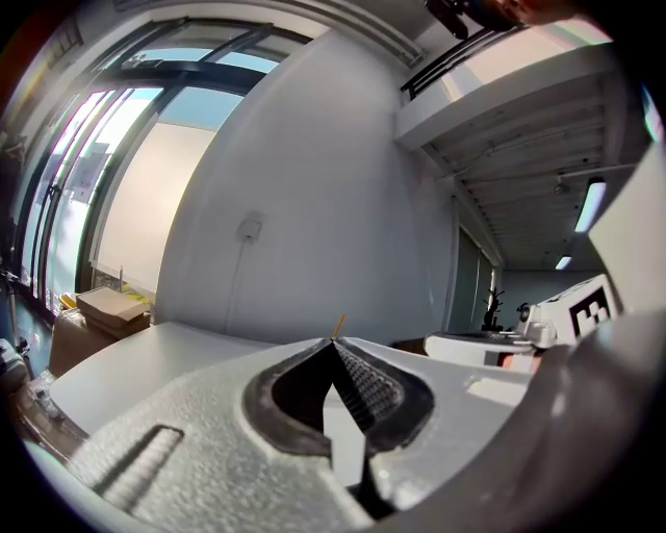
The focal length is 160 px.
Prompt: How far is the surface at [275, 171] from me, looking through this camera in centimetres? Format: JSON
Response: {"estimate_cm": 73.1}

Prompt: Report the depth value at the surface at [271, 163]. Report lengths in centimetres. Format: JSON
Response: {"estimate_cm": 71.9}

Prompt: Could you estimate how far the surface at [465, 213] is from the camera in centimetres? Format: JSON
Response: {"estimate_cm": 187.4}

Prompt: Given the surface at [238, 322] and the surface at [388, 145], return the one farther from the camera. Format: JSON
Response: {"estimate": "surface at [388, 145]"}

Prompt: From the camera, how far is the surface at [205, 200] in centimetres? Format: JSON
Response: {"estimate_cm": 58.7}

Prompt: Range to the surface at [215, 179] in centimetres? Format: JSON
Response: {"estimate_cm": 60.2}

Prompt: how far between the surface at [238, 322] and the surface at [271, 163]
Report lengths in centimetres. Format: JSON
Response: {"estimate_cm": 82.1}

